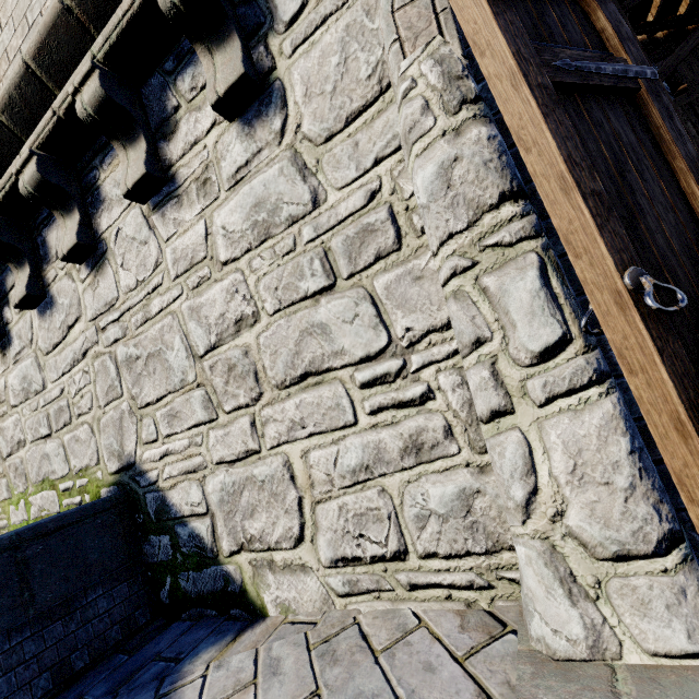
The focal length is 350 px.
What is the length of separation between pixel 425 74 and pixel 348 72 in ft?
1.95

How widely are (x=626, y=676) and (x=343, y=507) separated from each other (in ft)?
4.20

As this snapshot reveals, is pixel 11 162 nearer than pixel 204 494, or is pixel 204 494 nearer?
pixel 204 494

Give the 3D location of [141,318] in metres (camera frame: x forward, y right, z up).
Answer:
(2.79, -1.66, 0.25)

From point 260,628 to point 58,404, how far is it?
2888 millimetres

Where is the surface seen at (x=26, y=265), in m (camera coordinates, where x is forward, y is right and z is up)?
(3.44, -3.18, 0.82)

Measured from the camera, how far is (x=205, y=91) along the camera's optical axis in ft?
7.84

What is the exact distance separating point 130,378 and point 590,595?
319 cm

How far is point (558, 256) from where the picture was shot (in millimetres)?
1552

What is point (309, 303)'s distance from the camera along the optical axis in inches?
81.0

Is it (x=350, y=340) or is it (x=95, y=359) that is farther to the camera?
(x=95, y=359)

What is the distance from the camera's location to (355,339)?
6.32 feet

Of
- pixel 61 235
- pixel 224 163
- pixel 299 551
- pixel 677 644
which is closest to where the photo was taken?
pixel 677 644

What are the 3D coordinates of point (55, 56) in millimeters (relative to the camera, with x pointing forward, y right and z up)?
(2607, -2196, 2188)

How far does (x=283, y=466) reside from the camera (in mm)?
2186

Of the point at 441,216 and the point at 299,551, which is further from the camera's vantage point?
the point at 299,551

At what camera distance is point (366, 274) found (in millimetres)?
1886

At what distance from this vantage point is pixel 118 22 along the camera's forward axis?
2.31 metres

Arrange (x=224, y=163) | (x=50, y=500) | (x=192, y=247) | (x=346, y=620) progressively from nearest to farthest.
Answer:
(x=346, y=620) < (x=224, y=163) < (x=192, y=247) < (x=50, y=500)

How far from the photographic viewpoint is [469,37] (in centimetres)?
113

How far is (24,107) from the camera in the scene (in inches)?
113

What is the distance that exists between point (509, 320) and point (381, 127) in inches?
48.7

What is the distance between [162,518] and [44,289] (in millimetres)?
2573
